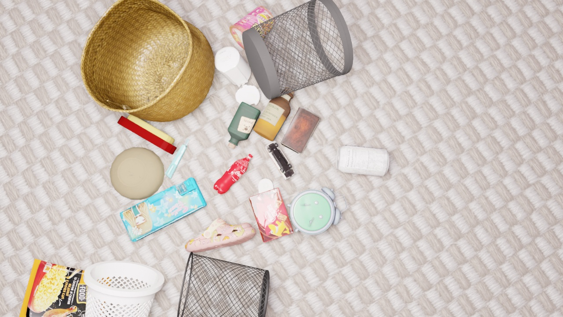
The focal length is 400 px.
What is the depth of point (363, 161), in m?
1.09
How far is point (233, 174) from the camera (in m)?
1.12
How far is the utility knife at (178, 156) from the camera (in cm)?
115.9
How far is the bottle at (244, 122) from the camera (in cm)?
114.4
